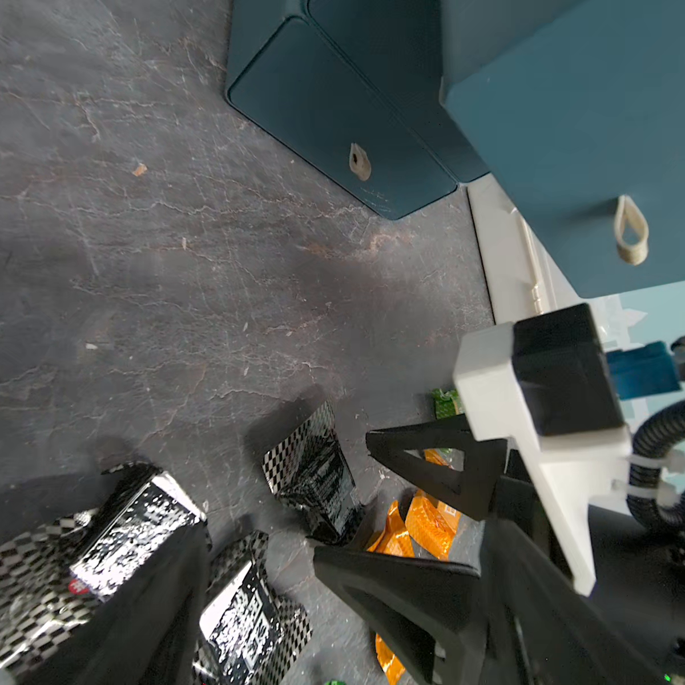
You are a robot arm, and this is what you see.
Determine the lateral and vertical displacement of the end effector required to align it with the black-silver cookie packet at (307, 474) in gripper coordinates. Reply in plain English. Move the gripper 1.7 cm left and 7.4 cm down.
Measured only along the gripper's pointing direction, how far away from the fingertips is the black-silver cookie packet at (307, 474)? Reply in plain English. Looks like 9.5 cm.
